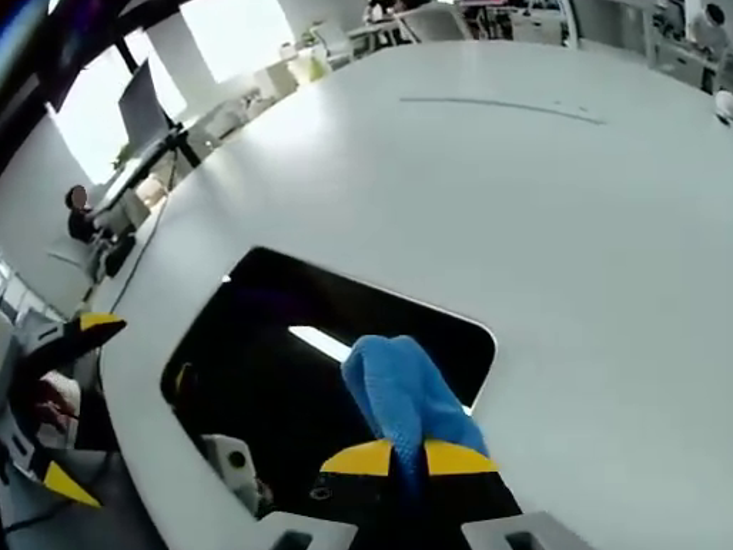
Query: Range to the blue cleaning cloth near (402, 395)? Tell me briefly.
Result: Close to 10.9 cm.
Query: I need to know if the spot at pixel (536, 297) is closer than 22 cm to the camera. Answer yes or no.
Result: yes
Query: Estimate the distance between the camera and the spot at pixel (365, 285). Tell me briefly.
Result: It's about 19.4 cm away.
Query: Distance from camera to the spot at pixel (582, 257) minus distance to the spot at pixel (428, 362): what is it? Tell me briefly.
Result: by 3.3 cm
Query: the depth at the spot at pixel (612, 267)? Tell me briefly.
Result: 14.5 cm, roughly.
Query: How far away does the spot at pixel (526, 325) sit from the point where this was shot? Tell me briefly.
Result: 14.5 cm.
